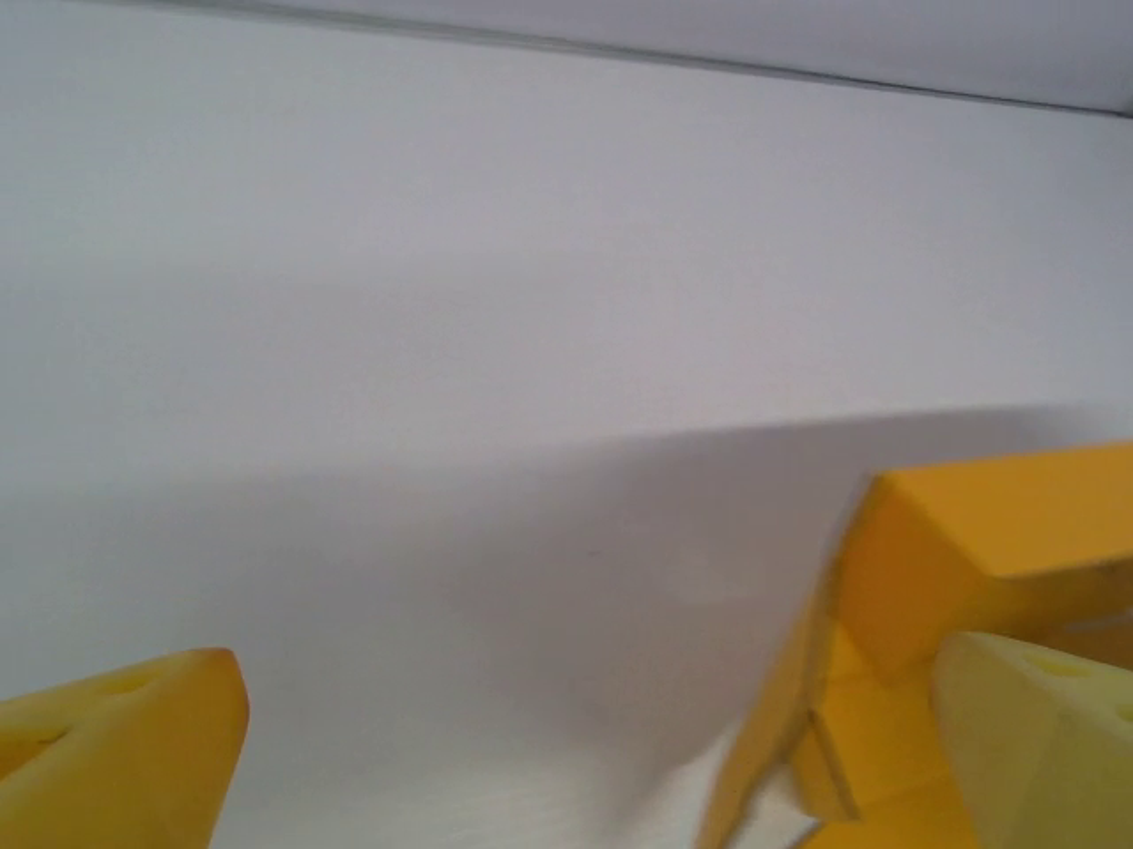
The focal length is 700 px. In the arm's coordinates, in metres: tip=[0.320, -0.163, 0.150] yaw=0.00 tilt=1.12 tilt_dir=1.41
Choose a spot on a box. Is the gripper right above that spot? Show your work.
Box: at (992, 515)
Where the gripper would land: (418, 815)
Error right in the picture: about 0.121 m
Error up in the picture: about 0.060 m
Picture right, in the arm's axes = (cos(yaw), sin(yaw)) = (cos(0.00), sin(0.00)) = (1.000, 0.000)
Picture up, in the arm's axes = (-sin(yaw), cos(yaw)) = (0.000, 1.000)
Move = error right * picture right + error up * picture up = 0.121 * (1.000, 0.000) + 0.060 * (0.000, 1.000) = (0.121, 0.060) m
Goal = tip + move = (0.320, -0.163) + (0.121, 0.060) = (0.441, -0.103) m
Distance to move = sqrt(0.121^2 + 0.060^2) = 0.135 m
Lined up (within 0.02 m)? 0.135 >= 0.02, so no
